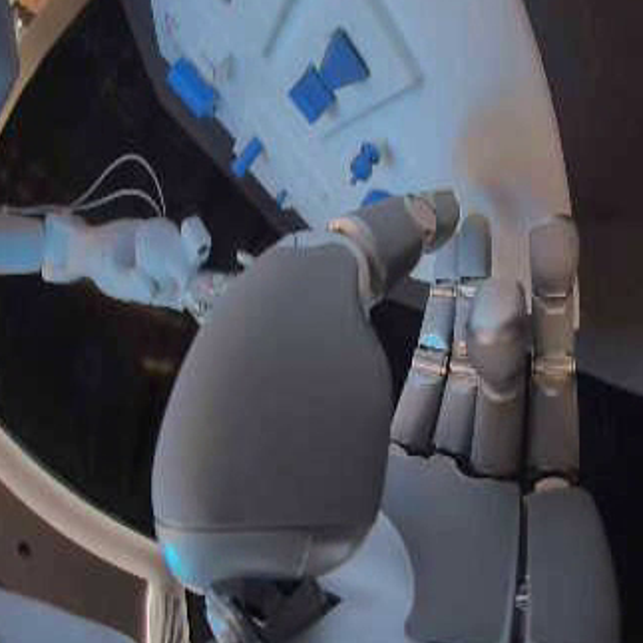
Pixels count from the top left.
how far is the surface at (530, 26) from the surface at (610, 251) in real life
Answer in cm. Reply in plain English.
Around 10.0 cm, point to point.
What's the distance from my viewpoint to the surface at (530, 26), in cm? Reply in plain English.
It's roughly 4.8 cm from the lens.
How far is the surface at (524, 174) to the surface at (371, 80), in cm? Reply in plain English.
Just about 8.2 cm.
Can you tell how far the surface at (524, 174) is from the camera, in cm? Reply in plain English.
About 9.1 cm from the camera.
Which has the larger depth value, the surface at (307, 50) or the surface at (560, 48)? Reply in plain English.
The surface at (307, 50), by depth.
Kindly provide the distance between the surface at (307, 50) and the surface at (560, 48). Answer in cm. Reply in plain English.
I get 12.7 cm.
The surface at (610, 251) is how far from the camera, in cm? Reply in plain English.
It's 8.1 cm away.
